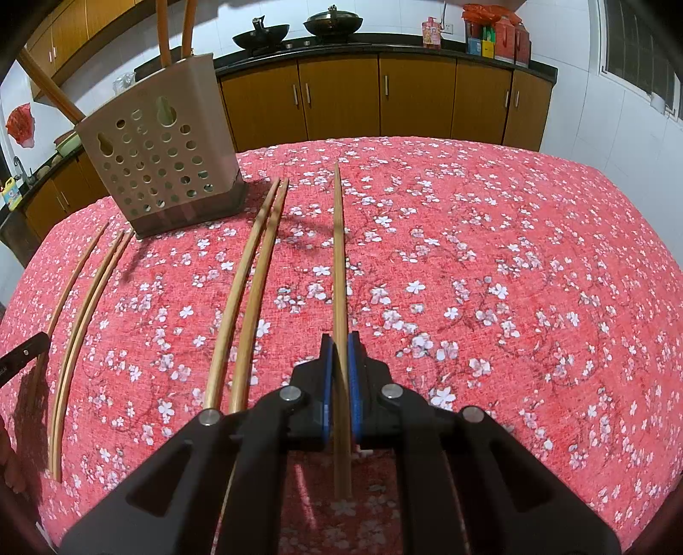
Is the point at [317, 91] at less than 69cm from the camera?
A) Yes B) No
B) No
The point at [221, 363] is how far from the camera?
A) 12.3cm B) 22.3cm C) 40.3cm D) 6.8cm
A) 12.3cm
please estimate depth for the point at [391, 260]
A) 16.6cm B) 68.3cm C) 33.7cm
A) 16.6cm
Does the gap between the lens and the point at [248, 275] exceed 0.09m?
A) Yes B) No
A) Yes
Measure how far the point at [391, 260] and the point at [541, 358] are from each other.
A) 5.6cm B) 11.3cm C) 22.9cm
B) 11.3cm
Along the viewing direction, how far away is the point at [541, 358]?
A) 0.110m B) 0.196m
A) 0.110m
